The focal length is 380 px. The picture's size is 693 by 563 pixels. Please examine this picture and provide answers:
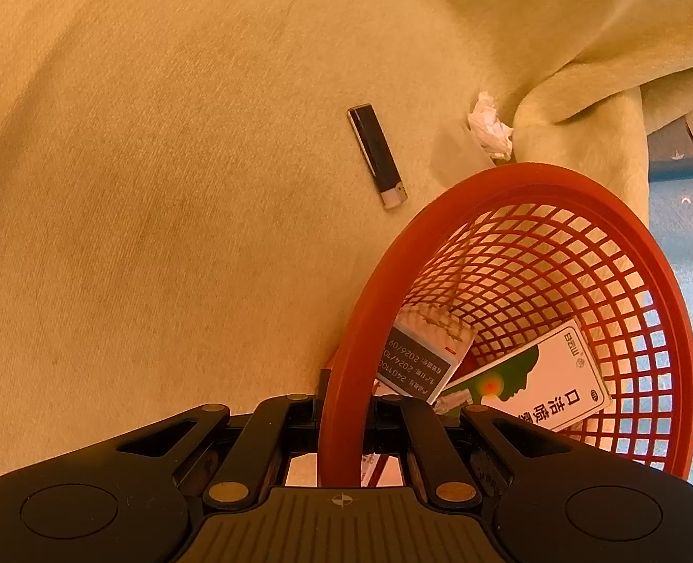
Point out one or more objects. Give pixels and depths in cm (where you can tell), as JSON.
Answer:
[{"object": "dark-labelled box", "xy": [421, 351]}, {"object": "white-green box", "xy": [539, 377]}, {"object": "blanket", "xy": [135, 137], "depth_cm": 19.9}, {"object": "basket", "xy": [653, 302]}]

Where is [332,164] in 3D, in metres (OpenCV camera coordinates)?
(-0.011, -0.092, 0.284)

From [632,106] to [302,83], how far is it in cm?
38.9

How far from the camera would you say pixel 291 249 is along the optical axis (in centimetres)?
26.7

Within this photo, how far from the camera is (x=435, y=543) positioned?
0.147 ft

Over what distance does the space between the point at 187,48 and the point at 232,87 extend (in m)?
0.05

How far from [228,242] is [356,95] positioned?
0.17 metres

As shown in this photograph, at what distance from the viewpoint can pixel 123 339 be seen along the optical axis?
201 millimetres

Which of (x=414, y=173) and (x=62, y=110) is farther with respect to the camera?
(x=414, y=173)

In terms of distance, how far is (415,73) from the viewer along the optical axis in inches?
13.36

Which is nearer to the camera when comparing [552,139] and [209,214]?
[209,214]

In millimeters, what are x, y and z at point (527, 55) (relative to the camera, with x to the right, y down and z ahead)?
(242, -300, 387)

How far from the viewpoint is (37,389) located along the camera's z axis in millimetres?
165

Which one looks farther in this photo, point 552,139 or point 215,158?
point 552,139

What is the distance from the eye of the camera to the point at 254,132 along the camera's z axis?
0.25 metres

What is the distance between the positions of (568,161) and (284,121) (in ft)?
1.00

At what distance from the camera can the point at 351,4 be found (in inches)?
11.44

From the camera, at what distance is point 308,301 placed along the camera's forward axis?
0.28 meters
